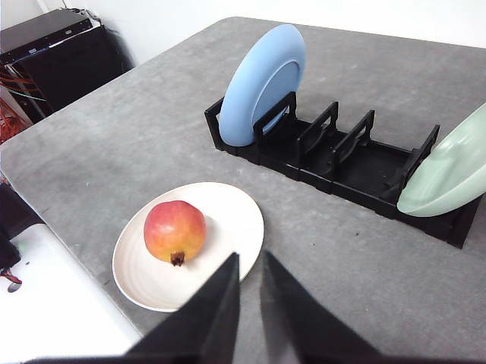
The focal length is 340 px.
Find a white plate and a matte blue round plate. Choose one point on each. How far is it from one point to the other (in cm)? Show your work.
White plate: pixel (159, 286), depth: about 42.6 cm
Matte blue round plate: pixel (269, 72), depth: about 45.9 cm
Difference across the image: about 30.8 cm
Depth difference = 45.9 - 42.6 = 3.3 cm
Straight-line distance = sqrt(difference across the image^2 + depth difference^2) = sqrt(30.8^2 + 3.3^2) = 31.0 cm
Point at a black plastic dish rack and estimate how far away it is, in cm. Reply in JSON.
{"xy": [353, 167], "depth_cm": 50.6}
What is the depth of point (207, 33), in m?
1.02
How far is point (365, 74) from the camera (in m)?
0.69
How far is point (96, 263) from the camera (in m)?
0.48
